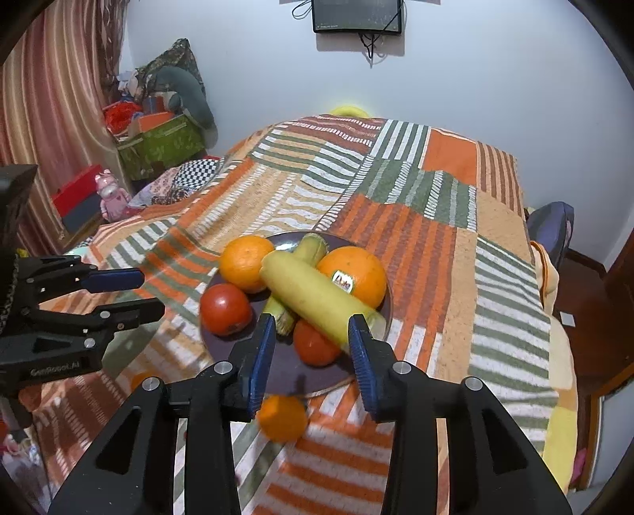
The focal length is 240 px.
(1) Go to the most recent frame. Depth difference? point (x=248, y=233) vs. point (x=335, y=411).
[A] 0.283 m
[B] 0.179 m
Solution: B
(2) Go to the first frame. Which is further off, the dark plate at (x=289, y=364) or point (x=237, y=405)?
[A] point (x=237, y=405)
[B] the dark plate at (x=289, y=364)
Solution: B
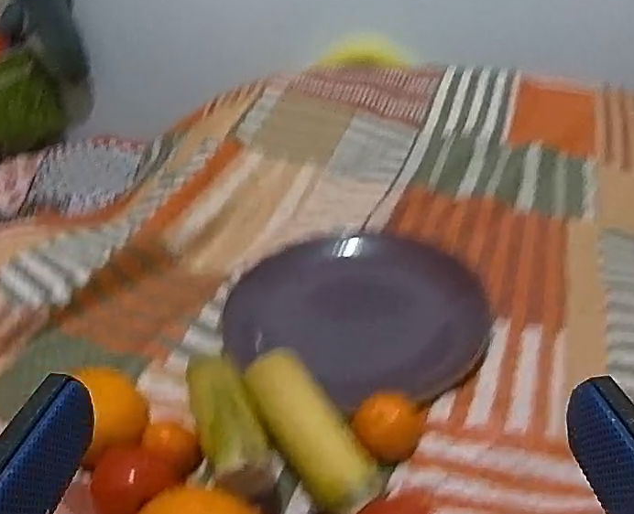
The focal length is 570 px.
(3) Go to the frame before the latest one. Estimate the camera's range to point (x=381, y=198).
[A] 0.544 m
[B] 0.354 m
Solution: B
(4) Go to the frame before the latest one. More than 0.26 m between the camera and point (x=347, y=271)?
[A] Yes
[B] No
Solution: B
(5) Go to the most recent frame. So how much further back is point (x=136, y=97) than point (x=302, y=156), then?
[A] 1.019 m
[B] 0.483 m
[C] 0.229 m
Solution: A
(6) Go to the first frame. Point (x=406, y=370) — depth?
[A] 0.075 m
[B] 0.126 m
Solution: A
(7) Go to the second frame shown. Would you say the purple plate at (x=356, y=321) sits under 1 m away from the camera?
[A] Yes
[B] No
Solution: A
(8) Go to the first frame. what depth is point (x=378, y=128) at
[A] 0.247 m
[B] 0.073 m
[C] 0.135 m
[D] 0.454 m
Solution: D
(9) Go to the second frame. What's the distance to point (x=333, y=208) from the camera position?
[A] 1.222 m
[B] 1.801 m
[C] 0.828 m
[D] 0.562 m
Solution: D
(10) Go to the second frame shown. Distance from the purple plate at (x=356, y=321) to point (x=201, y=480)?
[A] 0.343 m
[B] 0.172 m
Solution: B
